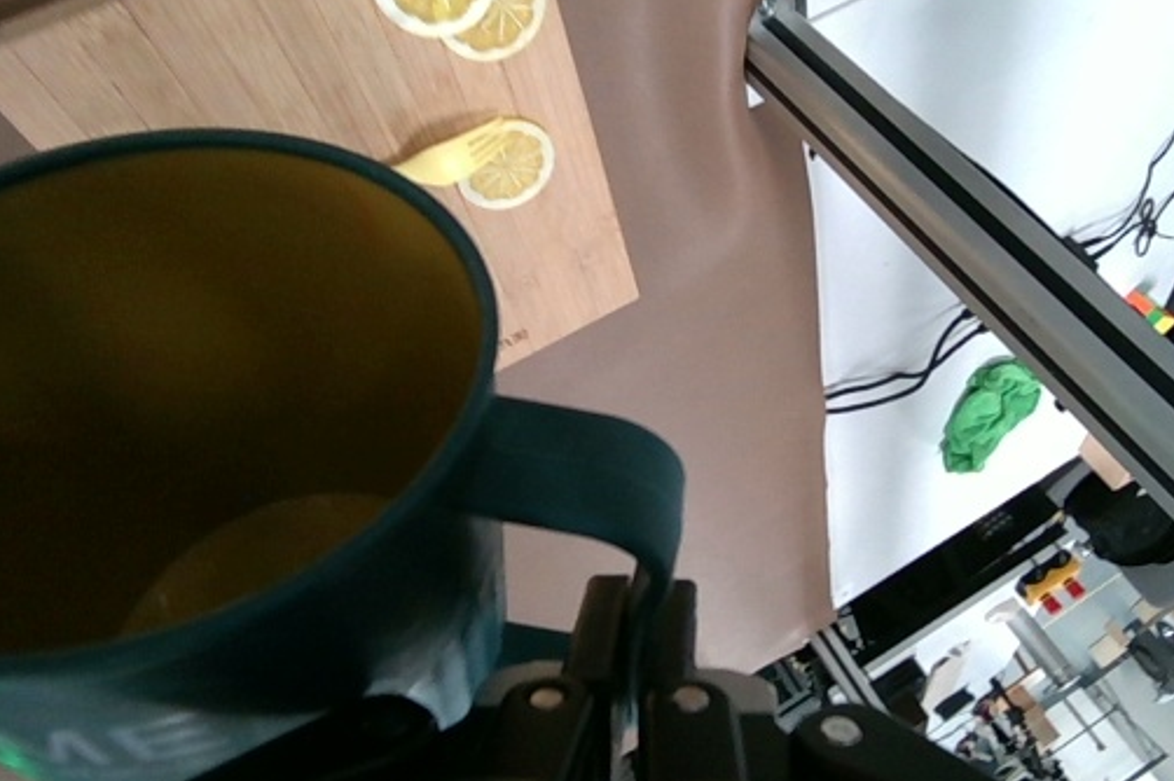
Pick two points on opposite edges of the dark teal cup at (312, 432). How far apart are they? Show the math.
Actual size: about 8.1 cm
Edges: (312, 143), (312, 714)
Size in the image = 714 - 143 = 571 px
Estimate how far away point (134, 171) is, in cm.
13.5
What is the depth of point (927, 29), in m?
0.658
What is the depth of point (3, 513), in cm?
14.3
